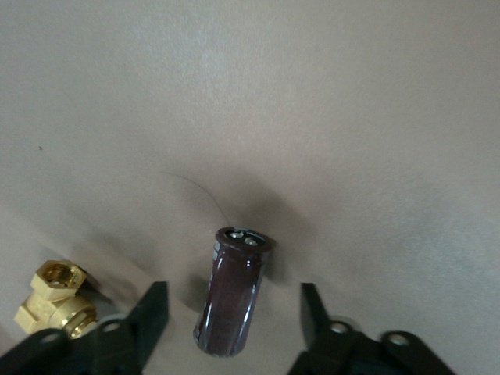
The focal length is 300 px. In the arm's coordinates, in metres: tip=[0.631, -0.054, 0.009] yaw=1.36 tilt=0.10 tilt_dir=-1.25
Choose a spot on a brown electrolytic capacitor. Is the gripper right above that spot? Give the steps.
Brown electrolytic capacitor: at (242, 250)
Spot straight below the gripper: (233, 305)
Gap right in the picture ≈ 0.008 m
Gap up in the picture ≈ 0.036 m
Picture right, in the arm's axes = (cos(yaw), sin(yaw)) = (cos(1.36), sin(1.36)) = (0.209, 0.978)
Picture up, in the arm's axes = (-sin(yaw), cos(yaw)) = (-0.978, 0.209)
Move = gap right * picture right + gap up * picture up = 0.008 * (0.209, 0.978) + 0.036 * (-0.978, 0.209) = (-0.034, 0.015) m
Goal = tip + move = (0.631, -0.054) + (-0.034, 0.015) = (0.597, -0.039) m
Distance to move = sqrt((-0.034)^2 + 0.015^2) = 0.037 m
Lined up (within 0.02 m)? 0.037 >= 0.02, so no
